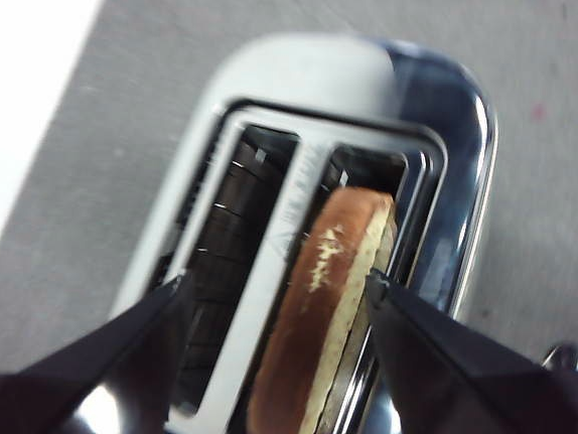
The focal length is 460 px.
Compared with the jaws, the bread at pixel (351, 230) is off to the right.
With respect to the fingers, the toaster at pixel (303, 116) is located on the right.
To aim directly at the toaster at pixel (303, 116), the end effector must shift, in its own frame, up.
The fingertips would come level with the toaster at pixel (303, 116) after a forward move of 11.3 centimeters.
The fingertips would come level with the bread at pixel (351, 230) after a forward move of 3.0 centimeters.
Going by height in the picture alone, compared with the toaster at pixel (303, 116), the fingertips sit lower.
